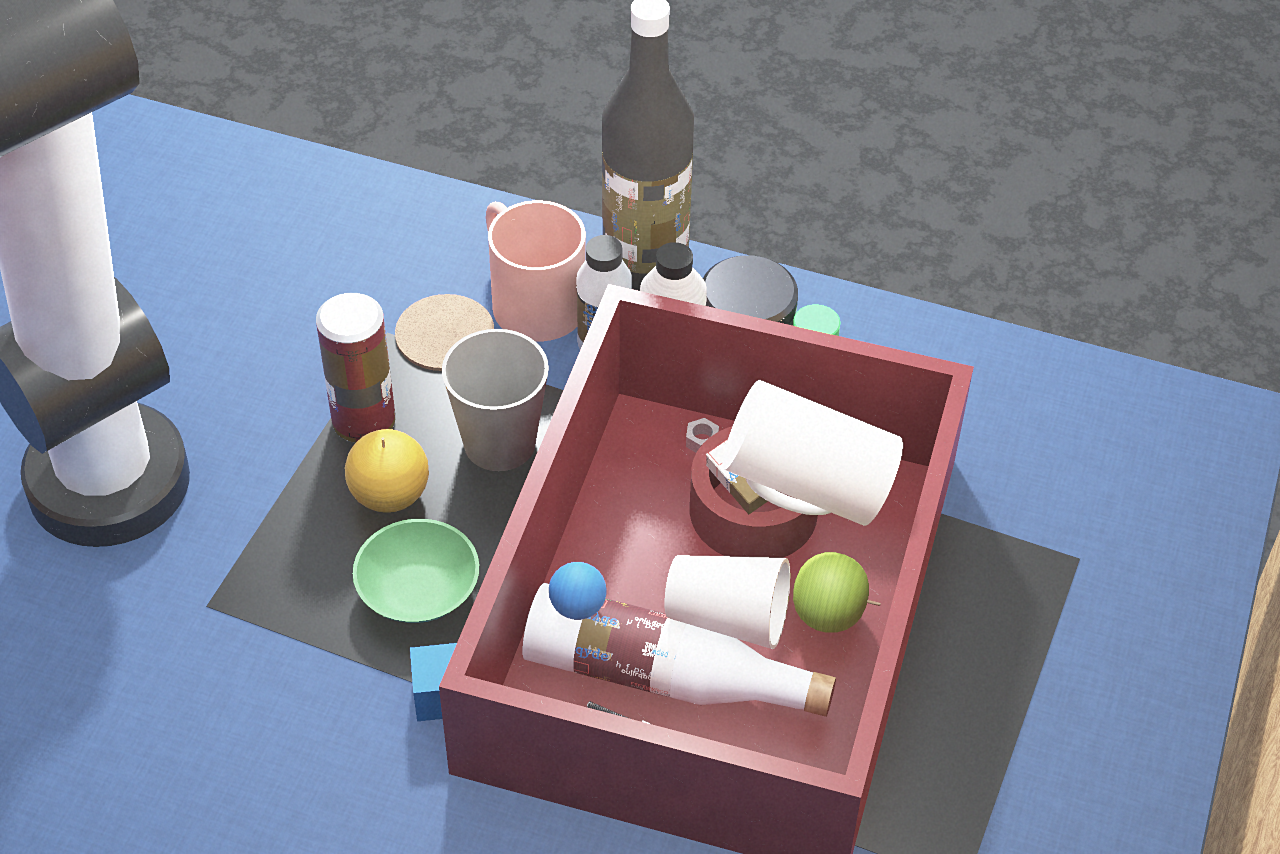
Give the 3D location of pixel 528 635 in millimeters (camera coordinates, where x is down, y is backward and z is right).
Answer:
(156, -1585, -83)

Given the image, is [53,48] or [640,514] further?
[640,514]

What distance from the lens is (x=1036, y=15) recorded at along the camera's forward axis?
11.205 ft

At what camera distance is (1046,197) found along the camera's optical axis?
10.340 ft

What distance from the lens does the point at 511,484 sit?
1.74 meters

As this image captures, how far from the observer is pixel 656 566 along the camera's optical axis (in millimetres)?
1685

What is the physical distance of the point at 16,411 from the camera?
1605mm

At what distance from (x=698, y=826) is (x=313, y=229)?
0.70 metres

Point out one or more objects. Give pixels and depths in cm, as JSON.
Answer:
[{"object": "coaster", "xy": [438, 327], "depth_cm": 184.1}, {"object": "nut", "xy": [699, 429], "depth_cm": 176.6}]

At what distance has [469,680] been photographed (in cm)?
147.8

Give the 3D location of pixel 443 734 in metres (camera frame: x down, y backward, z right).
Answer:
(0.230, -1.588, -0.147)

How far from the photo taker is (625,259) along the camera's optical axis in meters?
1.83

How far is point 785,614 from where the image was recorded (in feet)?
5.22

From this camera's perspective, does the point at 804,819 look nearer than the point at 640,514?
Yes

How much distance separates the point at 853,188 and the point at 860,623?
5.237 feet

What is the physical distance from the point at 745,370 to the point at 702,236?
1.38 meters

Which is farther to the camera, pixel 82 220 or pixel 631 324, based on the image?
pixel 631 324

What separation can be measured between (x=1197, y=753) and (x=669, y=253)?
566mm
